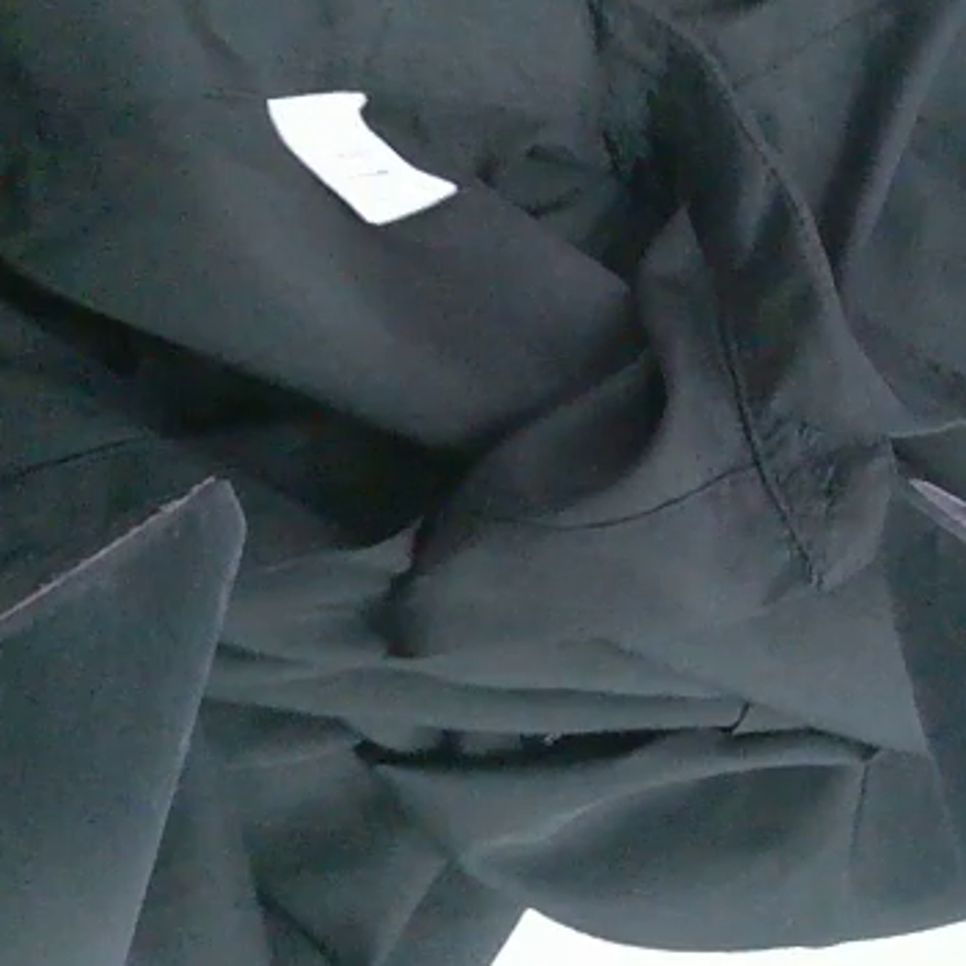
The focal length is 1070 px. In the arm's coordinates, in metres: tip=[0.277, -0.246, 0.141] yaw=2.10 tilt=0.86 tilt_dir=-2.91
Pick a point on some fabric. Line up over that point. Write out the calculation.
Fabric: pixel (645, 628)
Where the gripper would land: (459, 442)
Gap right in the image ≈ 0.032 m
Gap up in the image ≈ -0.036 m
Image right, in the arm's axes = (cos(yaw), sin(yaw)) = (cos(2.10), sin(2.10)) = (-0.505, 0.863)
Image up, in the arm's axes = (-sin(yaw), cos(yaw)) = (-0.863, -0.505)
Move = gap right · image right + gap up · image up = 0.032 · (-0.505, 0.863) + (-0.036) · (-0.863, -0.505) = (0.015, 0.046) m
New position = tip + move = (0.277, -0.246) + (0.015, 0.046) = (0.292, -0.200) m
Length of the move = √(0.015² + 0.046²) = 0.048 m
Already lined up (within 0.02 m)? 0.048 ≥ 0.02, so no
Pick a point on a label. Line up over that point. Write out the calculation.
Label: pixel (328, 133)
Where the gripper would land: (459, 442)
Gap right in the image ≈ -0.022 m
Gap up in the image ≈ 0.061 m
Image right, in the arm's axes = (cos(yaw), sin(yaw)) = (cos(2.10), sin(2.10)) = (-0.505, 0.863)
Image up, in the arm's axes = (-sin(yaw), cos(yaw)) = (-0.863, -0.505)
Move = gap right · image right + gap up · image up = -0.022 · (-0.505, 0.863) + 0.061 · (-0.863, -0.505) = (-0.042, -0.050) m
New position = tip + move = (0.277, -0.246) + (-0.042, -0.050) = (0.235, -0.296) m
Length of the move = √((-0.042)² + (-0.050)²) = 0.065 m
Already lined up (within 0.02 m)? 0.065 ≥ 0.02, so no
